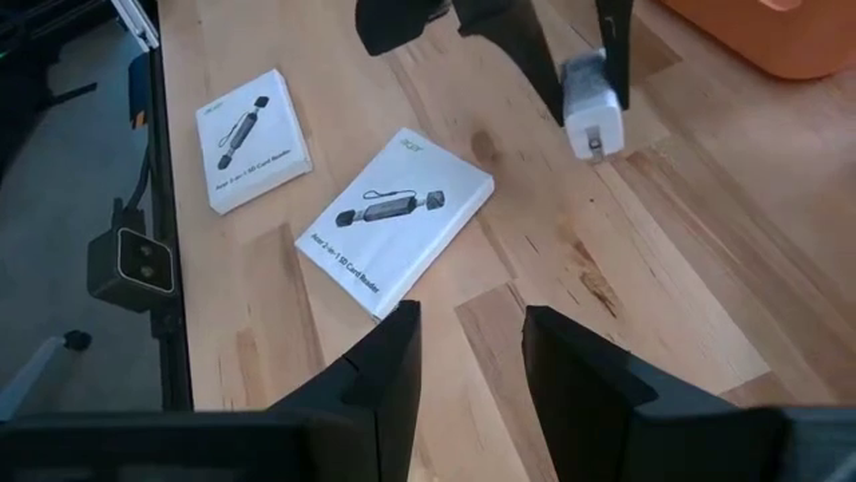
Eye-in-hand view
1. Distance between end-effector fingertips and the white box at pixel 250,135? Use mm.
317 mm
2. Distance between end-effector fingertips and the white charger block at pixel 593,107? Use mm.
152 mm
